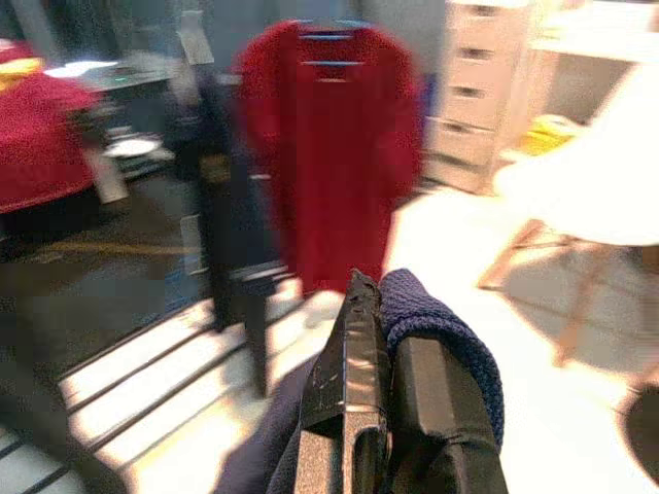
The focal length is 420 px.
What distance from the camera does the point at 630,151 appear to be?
39.81 inches

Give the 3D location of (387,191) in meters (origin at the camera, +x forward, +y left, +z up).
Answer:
(0.824, -0.114, 0.111)

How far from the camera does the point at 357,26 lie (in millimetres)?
762

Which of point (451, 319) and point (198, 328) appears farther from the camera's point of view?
point (198, 328)

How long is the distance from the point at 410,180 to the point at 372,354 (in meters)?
0.767

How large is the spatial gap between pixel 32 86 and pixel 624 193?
1709mm

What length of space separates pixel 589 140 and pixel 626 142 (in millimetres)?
83

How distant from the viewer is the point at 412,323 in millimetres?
69

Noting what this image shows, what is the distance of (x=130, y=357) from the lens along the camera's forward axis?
1.027 m

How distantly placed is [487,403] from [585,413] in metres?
1.065

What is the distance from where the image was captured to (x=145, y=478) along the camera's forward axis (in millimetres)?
819

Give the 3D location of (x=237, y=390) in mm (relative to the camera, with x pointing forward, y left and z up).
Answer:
(958, 215, -330)

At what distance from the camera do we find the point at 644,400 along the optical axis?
940mm

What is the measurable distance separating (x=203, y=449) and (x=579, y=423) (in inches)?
32.05

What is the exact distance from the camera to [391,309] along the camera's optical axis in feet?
0.244

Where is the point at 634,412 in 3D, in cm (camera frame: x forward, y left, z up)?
(92.5, -68.8, -37.0)

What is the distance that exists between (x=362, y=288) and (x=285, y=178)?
2.672 ft

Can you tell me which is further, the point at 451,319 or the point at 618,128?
the point at 618,128

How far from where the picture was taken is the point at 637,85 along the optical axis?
1.113 meters

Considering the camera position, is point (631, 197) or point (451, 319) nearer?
point (451, 319)

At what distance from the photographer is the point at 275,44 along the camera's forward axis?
0.744 m
